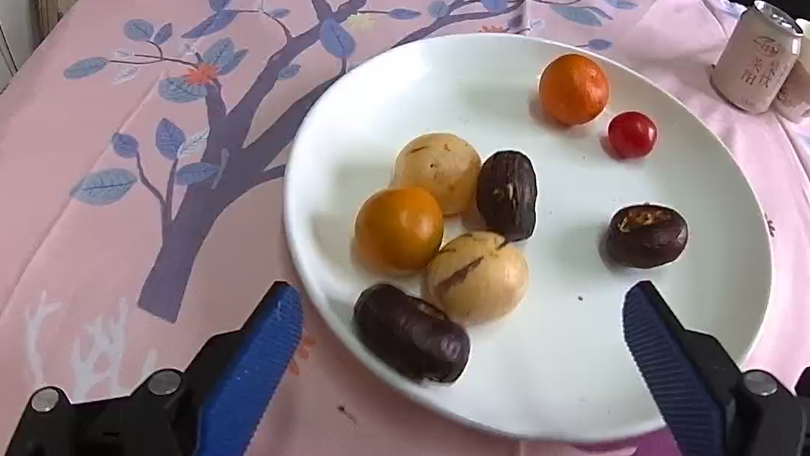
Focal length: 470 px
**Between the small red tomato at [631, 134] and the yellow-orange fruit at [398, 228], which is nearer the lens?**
The yellow-orange fruit is closer to the camera.

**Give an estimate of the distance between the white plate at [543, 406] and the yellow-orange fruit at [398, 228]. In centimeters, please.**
9.3 centimeters

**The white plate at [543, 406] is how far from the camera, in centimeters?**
Around 16.4 centimeters.

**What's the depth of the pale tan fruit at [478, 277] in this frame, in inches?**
Maybe 6.9 inches.

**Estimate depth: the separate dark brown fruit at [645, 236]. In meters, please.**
Looks like 0.213 meters.

